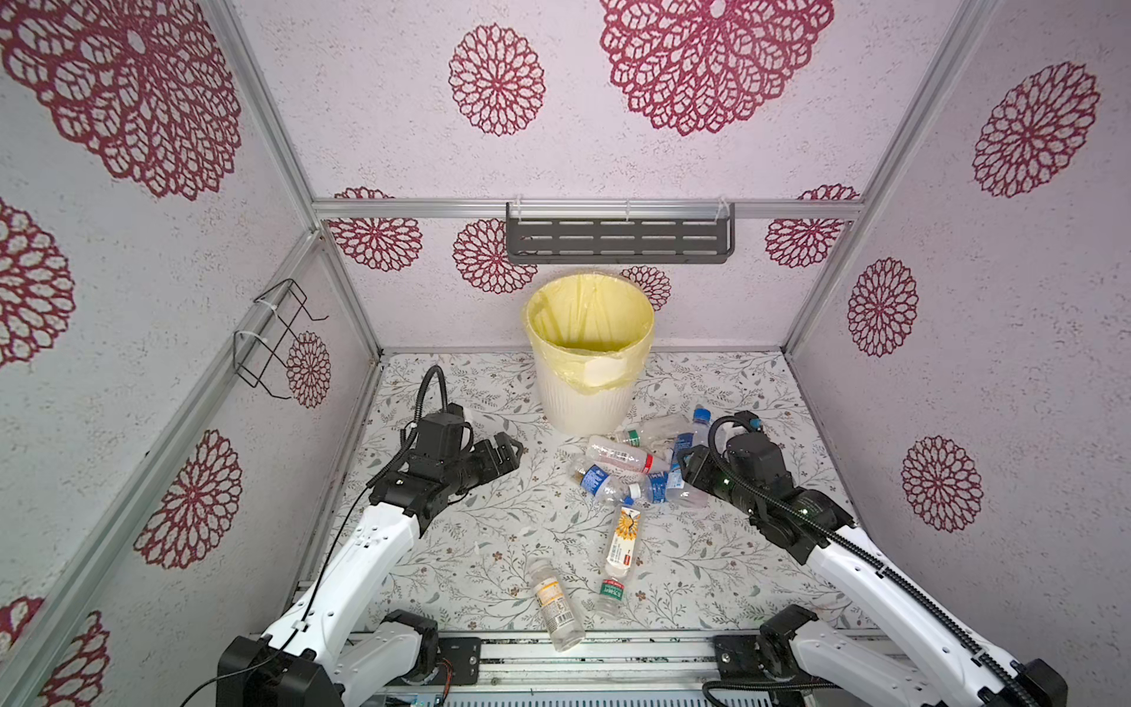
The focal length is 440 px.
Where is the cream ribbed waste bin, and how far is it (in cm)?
(590, 364), 82.6 cm
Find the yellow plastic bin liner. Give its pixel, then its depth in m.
(591, 331), 1.079 m
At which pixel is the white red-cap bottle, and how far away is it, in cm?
(622, 452), 96.0 cm
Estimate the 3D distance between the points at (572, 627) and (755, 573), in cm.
37.3
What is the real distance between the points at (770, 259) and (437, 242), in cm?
80.3
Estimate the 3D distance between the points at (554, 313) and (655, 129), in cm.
41.4
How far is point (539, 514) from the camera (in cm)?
92.8
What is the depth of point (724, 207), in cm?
93.0
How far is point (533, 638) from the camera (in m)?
0.786
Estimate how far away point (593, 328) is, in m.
1.076
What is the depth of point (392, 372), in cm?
119.7
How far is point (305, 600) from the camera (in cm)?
44.0
